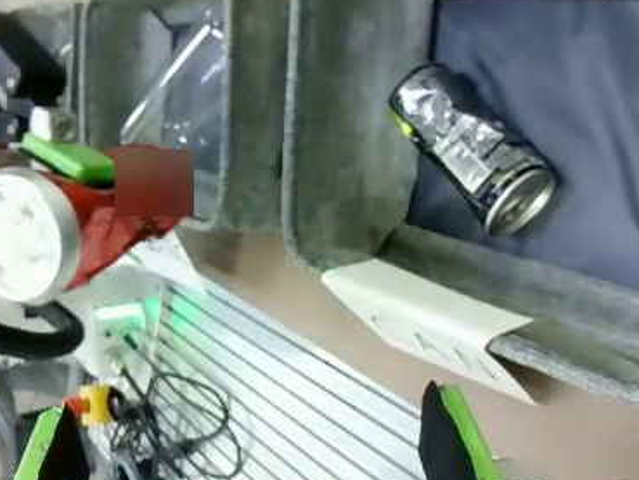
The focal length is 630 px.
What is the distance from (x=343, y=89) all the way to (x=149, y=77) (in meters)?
0.339

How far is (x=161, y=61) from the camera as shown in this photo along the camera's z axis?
68.6 centimetres

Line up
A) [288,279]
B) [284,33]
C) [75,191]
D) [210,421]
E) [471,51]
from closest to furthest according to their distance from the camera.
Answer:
[75,191], [471,51], [284,33], [288,279], [210,421]

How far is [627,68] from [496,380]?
0.193 metres

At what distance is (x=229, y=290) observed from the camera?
0.612 metres

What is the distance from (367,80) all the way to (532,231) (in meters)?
0.155

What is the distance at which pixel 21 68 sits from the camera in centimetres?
23.2

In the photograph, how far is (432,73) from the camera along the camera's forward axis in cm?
39.1

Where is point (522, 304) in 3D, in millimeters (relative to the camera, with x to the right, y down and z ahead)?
(125, 38, 375)

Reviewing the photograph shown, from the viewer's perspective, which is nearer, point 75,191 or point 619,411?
point 75,191

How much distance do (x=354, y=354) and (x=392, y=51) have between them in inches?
9.14

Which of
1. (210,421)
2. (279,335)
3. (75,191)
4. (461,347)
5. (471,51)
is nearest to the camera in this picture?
(75,191)

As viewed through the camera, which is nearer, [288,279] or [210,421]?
[288,279]

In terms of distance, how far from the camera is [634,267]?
1.076 ft

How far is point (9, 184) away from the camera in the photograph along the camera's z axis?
0.695 ft

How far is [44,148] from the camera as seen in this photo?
9.62 inches

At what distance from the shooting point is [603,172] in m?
0.343

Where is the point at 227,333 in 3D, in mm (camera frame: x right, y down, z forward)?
(-123, 127, 844)

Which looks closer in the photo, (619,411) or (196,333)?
(619,411)

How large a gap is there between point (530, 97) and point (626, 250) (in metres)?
0.112

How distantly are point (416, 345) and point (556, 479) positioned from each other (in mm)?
125

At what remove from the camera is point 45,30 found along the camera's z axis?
89.2 centimetres

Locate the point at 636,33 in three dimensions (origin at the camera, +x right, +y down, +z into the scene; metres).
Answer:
(0.186, -0.118, 0.322)
